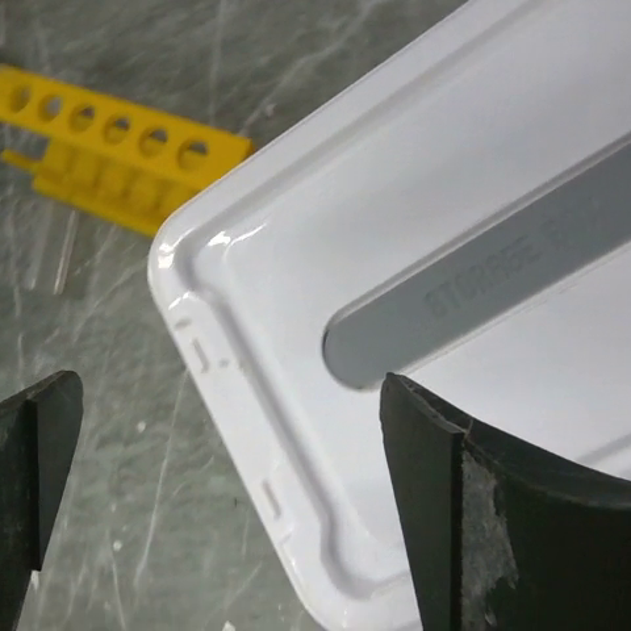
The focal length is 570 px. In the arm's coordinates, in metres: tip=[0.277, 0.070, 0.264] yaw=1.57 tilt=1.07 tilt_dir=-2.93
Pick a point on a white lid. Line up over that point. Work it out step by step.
White lid: at (630, 364)
Going straight down, the gripper lands at: (325, 391)
Gap right in the picture ~ 0.110 m
Gap up in the picture ~ 0.008 m
Picture right, in the arm's axes = (cos(yaw), sin(yaw)) = (cos(1.57), sin(1.57)) = (0.001, 1.000)
Picture up, in the arm's axes = (-sin(yaw), cos(yaw)) = (-1.000, 0.001)
Move = gap right * picture right + gap up * picture up = 0.110 * (0.001, 1.000) + 0.008 * (-1.000, 0.001) = (-0.008, 0.110) m
Goal = tip + move = (0.277, 0.070) + (-0.008, 0.110) = (0.269, 0.180) m
Distance to move = sqrt((-0.008)**2 + 0.110**2) = 0.110 m
Already lined up (within 0.02 m)? 0.110 >= 0.02, so no
